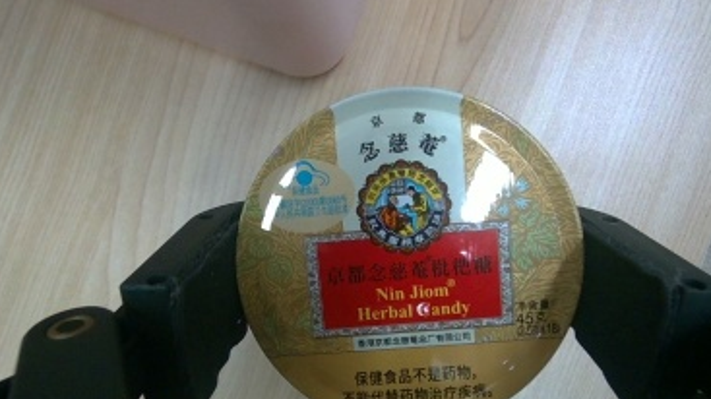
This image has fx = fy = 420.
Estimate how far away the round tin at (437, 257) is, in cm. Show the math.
Real span: about 6.8 cm
Edge pixels: (239, 257), (582, 257)
Apparent span = 582 - 239 = 343 px
Depth = focal length * real span / apparent span = 420 * 6.8 / 343 = 8.3 cm
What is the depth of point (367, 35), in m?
0.189
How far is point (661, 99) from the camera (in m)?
0.176
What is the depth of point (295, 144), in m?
0.083
